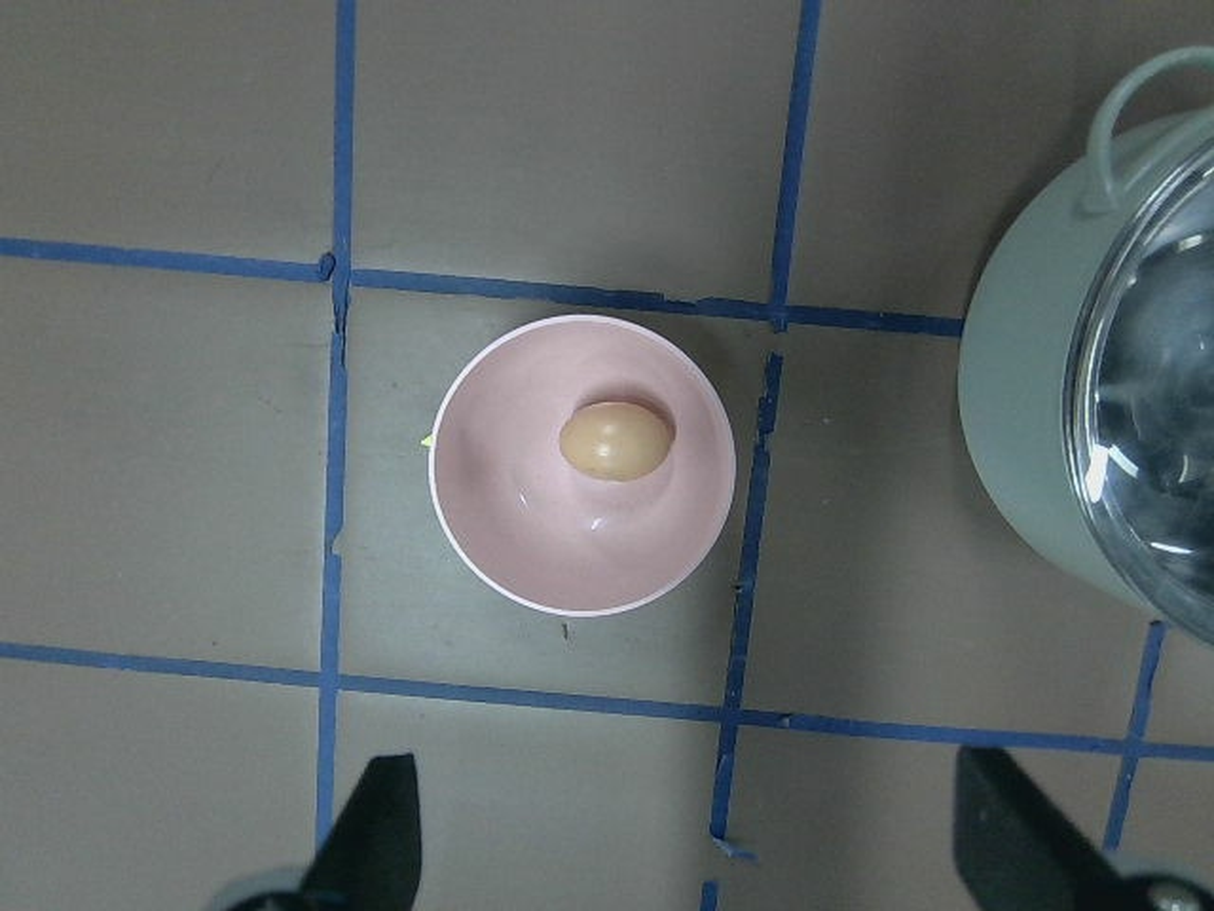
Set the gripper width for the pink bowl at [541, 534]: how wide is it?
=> approx. 148 millimetres
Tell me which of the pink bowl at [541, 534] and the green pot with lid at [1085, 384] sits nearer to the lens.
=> the green pot with lid
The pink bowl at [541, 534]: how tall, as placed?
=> approx. 69 millimetres
